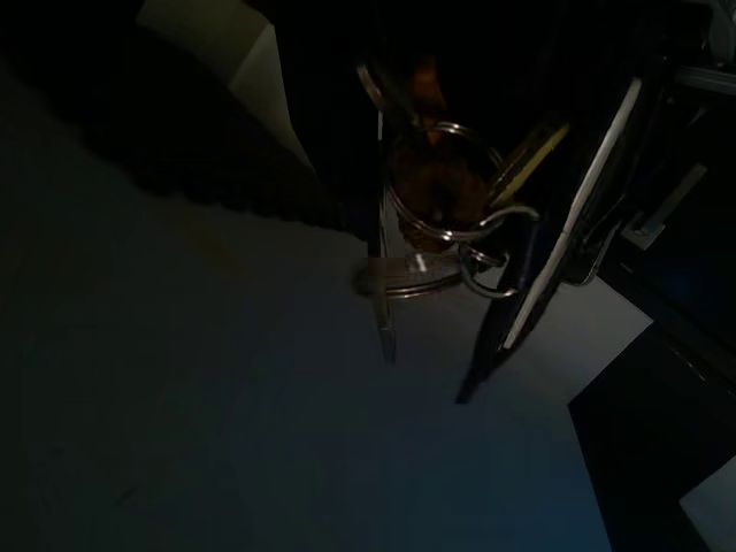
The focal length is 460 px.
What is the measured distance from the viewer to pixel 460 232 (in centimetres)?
7.9
